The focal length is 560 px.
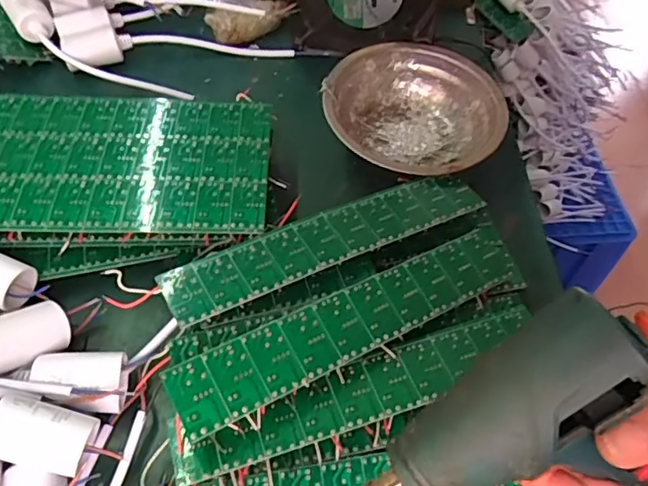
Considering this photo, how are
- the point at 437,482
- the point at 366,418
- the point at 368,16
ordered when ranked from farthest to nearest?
the point at 368,16 → the point at 366,418 → the point at 437,482

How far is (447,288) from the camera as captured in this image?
31.6 cm

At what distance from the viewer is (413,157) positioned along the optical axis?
414 millimetres

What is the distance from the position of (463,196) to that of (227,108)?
169 millimetres

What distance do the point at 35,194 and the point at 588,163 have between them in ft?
2.99

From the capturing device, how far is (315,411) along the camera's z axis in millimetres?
275

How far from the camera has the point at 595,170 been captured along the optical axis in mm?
979

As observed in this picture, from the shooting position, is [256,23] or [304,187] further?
[256,23]

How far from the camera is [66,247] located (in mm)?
333

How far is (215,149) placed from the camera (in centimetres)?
36.4

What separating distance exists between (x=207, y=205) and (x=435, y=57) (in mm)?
218

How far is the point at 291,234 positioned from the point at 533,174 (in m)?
0.70

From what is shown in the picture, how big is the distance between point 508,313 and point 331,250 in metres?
0.11

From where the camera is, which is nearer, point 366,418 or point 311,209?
point 366,418

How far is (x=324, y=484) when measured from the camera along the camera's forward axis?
0.27m

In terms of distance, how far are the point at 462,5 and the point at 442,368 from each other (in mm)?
382

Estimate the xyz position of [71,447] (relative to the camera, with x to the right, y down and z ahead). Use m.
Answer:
(-0.116, 0.094, 0.258)

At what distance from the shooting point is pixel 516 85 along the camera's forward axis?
0.83 meters

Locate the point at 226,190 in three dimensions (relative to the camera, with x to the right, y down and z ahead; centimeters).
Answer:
(-5.9, -3.1, 34.3)

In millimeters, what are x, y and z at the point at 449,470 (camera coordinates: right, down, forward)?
(41, 74, 176)

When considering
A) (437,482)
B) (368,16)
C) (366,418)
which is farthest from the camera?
(368,16)

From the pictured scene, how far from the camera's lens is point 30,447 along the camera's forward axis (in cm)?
25.3
